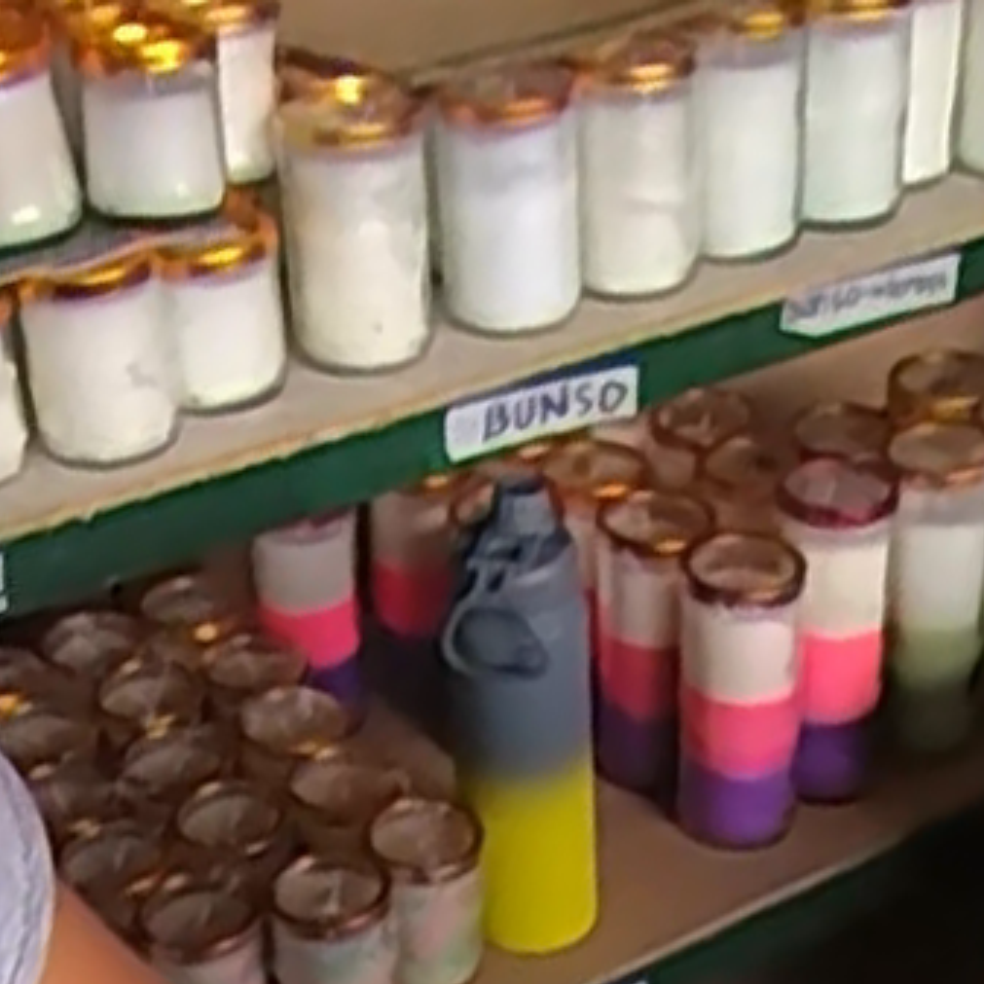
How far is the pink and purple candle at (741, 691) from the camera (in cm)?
119.0
